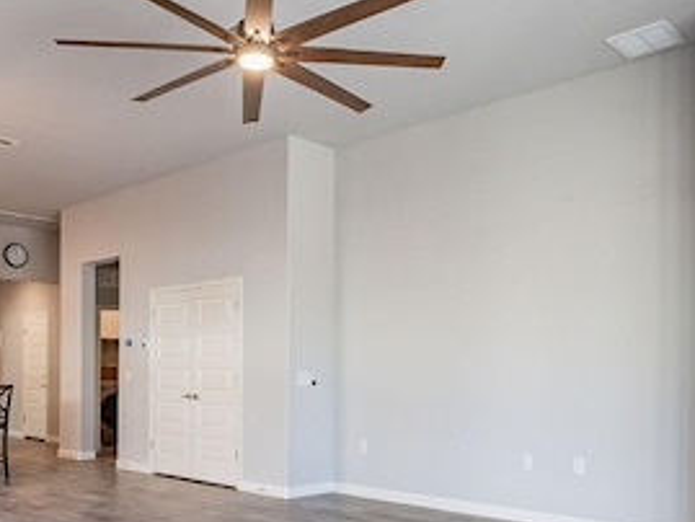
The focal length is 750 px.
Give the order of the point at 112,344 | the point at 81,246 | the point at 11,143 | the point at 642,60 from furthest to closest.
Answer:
the point at 112,344 → the point at 81,246 → the point at 11,143 → the point at 642,60

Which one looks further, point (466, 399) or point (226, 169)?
point (226, 169)

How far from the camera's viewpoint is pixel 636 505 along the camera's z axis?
505cm

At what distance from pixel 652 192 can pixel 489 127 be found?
1458 mm

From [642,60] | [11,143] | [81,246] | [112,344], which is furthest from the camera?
[112,344]

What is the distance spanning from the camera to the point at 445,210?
6458 mm

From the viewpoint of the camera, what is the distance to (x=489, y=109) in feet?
20.4

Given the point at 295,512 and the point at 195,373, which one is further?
the point at 195,373

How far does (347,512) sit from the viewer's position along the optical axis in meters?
5.95

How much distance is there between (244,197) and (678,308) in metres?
4.06

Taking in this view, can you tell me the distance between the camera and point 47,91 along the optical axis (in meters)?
5.56

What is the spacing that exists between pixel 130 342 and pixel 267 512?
3.48 m

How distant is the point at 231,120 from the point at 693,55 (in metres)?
3.48

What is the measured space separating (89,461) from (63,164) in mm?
3845

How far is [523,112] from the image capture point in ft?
19.7

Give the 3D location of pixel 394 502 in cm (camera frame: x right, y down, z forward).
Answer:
(41, 215, 642)

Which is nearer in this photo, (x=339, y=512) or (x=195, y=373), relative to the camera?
(x=339, y=512)

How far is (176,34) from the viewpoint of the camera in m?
4.61

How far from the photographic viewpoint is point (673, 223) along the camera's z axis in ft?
16.9

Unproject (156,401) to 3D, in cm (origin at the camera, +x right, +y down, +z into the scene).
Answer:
(-213, 158, 812)

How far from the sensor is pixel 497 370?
233 inches

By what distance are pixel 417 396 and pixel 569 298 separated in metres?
1.62

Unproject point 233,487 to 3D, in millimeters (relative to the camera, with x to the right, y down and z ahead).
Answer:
(-1115, 2215, 7034)
